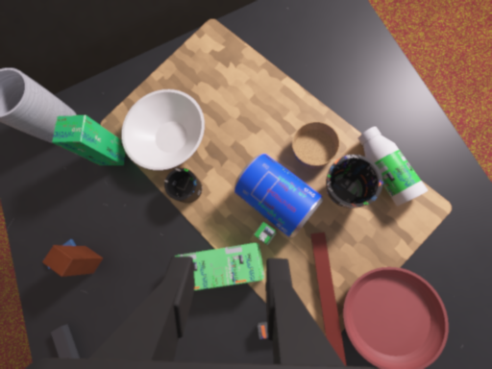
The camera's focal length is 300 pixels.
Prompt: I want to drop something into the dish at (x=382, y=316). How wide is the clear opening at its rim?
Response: 12 cm

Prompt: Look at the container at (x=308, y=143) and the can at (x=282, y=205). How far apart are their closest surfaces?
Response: 3 cm

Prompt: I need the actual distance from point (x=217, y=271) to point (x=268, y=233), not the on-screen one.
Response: 9 cm

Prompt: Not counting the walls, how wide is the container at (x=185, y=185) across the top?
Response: 4 cm

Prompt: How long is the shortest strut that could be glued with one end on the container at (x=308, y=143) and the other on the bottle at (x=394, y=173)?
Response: 3 cm

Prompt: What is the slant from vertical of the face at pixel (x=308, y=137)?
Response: 90 deg

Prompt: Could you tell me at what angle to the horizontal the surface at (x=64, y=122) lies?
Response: 0 deg

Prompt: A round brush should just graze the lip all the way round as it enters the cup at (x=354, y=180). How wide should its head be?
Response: 6 cm

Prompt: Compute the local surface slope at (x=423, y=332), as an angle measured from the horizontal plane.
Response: 2 deg

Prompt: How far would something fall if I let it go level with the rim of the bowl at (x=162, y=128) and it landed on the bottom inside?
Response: 4 cm

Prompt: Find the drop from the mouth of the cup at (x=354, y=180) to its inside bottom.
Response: 7 cm

